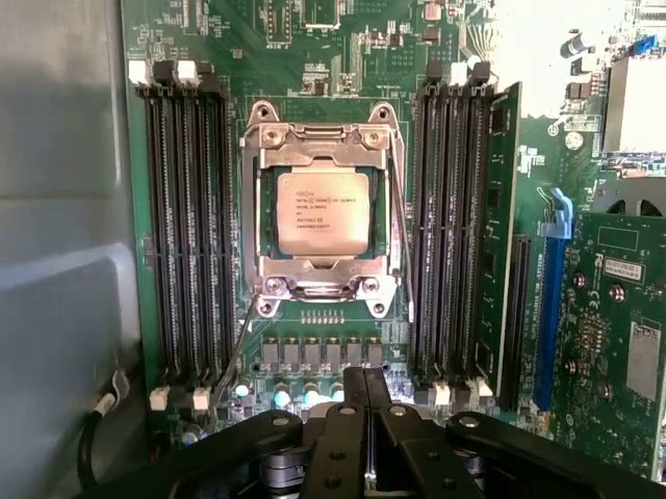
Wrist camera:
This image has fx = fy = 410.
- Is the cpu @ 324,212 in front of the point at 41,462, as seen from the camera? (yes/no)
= no
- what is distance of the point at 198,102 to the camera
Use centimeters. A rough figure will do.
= 19
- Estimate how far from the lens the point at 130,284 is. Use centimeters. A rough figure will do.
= 20
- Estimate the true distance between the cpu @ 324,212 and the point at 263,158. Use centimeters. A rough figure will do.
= 4
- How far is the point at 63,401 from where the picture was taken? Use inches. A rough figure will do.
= 6
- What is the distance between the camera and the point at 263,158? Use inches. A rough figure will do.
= 7
